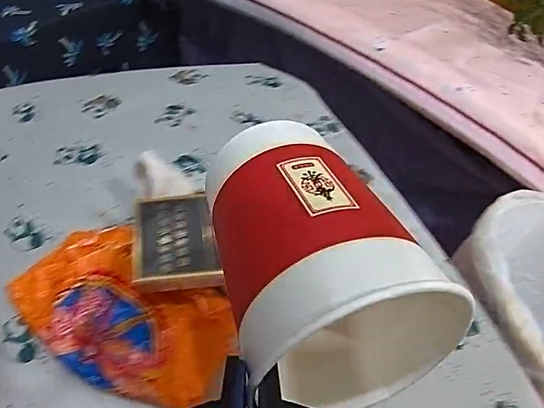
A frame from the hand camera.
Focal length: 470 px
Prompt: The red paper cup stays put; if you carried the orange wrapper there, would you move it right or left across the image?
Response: right

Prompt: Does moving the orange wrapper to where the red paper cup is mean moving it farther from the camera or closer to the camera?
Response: closer

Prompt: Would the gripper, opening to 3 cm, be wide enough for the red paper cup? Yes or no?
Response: no

